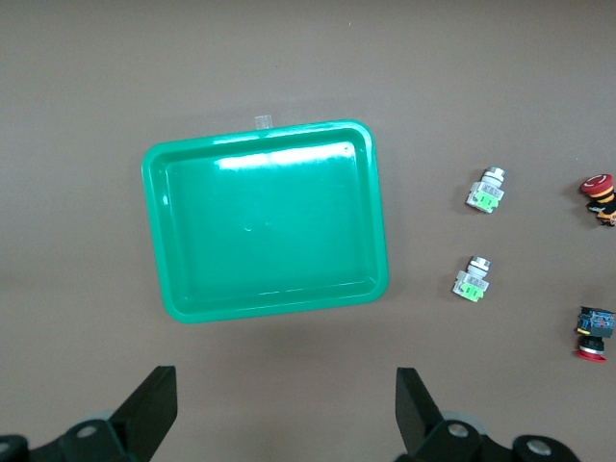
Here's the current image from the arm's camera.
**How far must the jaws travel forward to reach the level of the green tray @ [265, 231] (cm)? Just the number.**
40.2

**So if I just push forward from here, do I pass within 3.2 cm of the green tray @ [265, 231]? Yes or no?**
no

